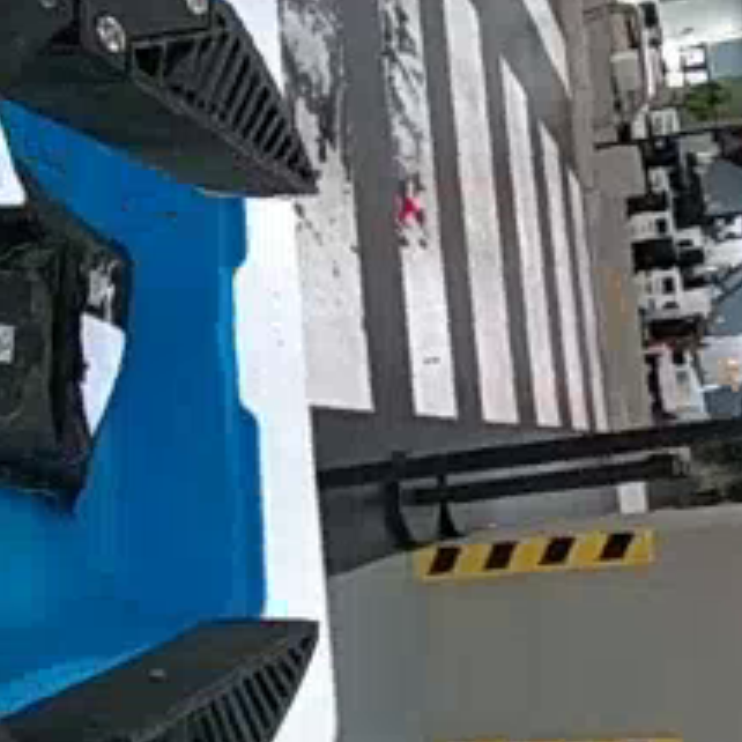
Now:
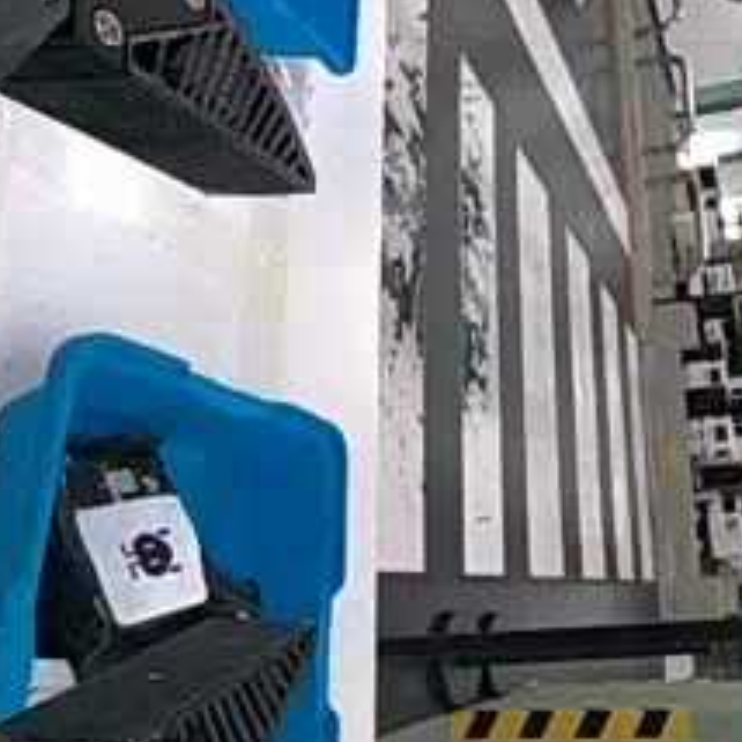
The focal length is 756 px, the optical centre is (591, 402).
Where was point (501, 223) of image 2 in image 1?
[428, 41]
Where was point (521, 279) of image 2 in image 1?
[455, 105]
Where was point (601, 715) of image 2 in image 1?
[565, 542]
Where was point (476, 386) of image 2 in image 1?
[413, 219]
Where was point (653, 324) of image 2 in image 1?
[596, 171]
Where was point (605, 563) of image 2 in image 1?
[558, 410]
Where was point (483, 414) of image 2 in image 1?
[423, 250]
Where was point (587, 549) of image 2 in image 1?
[540, 396]
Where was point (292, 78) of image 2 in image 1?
out of view
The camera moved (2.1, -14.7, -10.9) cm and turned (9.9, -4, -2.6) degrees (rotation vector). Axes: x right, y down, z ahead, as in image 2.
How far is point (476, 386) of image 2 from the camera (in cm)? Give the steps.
In image 1: (413, 219)
Lens distortion: small
With the camera's turn undone = (413, 219) rotated by (-9.9, 4, 2.6) degrees = (477, 348)
Parallax in y = 348 − 386 = -38 px
Pixels from centre = 348 − 402 = -54 px
Depth = (focal length × move down − pixels from centre × move ahead) / parallax = (756 × (-14.7) − (-54) × (-10.9)) / (-38) = (-11113.2 − 588.6) / (-38) = -11701.8 / (-38) = 307.9 cm
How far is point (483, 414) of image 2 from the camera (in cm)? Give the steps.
In image 1: (423, 250)
Lens distortion: small
With the camera's turn undone = (423, 250) rotated by (-9.9, 4, 2.6) degrees = (484, 378)
Parallax in y = 378 − 414 = -36 px
Pixels from centre = 378 − 402 = -24 px
Depth = (focal length × move down − pixels from centre × move ahead) / parallax = (756 × (-14.7) − (-24) × (-10.9)) / (-36) = (-11113.2 − 261.6) / (-36) = -11374.8 / (-36) = 316.0 cm
